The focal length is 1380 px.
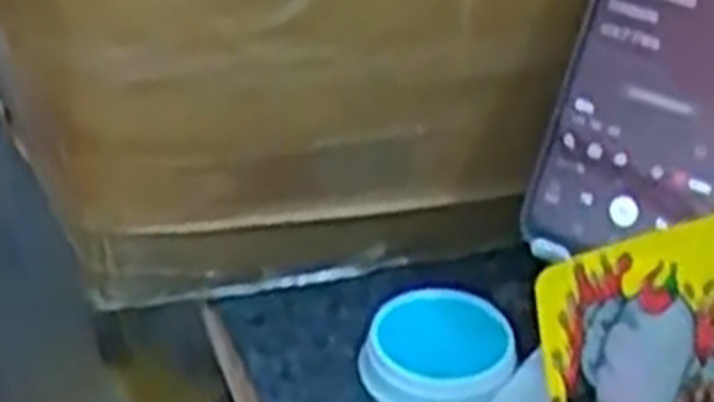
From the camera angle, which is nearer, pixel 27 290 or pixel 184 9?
pixel 184 9

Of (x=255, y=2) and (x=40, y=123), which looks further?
(x=40, y=123)

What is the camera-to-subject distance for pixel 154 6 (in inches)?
20.27

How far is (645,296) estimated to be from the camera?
0.461 m

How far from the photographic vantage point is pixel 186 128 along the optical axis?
53.8 centimetres

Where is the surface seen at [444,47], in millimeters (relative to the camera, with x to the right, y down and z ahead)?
(33, -59, 525)

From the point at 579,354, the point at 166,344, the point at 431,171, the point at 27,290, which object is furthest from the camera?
the point at 166,344

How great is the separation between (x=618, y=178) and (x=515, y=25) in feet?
0.253

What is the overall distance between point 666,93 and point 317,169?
0.148 metres

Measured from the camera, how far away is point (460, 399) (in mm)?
531

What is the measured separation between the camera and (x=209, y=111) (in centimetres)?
53.4

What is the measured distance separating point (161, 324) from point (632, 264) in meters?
0.433

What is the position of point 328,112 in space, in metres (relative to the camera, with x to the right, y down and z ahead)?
(-0.011, -0.034, 0.537)

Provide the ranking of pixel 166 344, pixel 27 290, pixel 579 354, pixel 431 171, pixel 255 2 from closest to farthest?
pixel 579 354
pixel 255 2
pixel 431 171
pixel 27 290
pixel 166 344

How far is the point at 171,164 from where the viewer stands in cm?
54.6

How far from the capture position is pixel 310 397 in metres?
0.542

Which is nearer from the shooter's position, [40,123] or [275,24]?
[275,24]

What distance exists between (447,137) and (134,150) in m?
0.123

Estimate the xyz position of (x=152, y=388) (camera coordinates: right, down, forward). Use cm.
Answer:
(-12.5, 11.5, 86.8)

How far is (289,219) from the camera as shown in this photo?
57.0 centimetres

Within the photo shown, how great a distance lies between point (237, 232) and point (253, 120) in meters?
0.055

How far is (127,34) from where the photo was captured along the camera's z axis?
0.522 meters

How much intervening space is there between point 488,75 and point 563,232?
0.248ft
